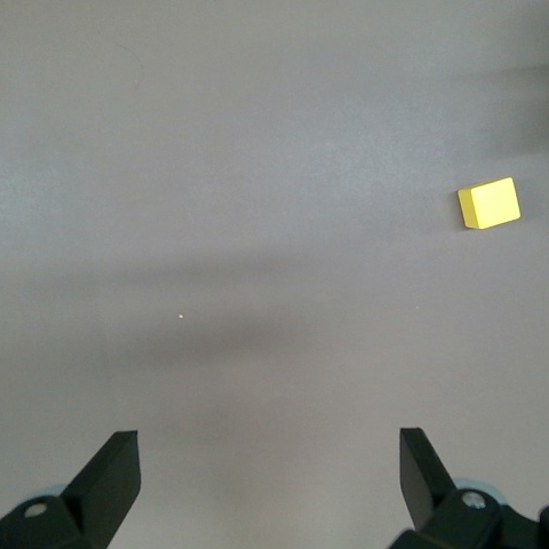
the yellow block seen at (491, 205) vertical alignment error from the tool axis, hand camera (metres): up: 0.101
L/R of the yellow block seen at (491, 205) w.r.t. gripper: right
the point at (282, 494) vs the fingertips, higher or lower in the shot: lower
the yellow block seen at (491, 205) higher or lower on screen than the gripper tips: higher
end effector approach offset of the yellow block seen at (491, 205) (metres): 0.363
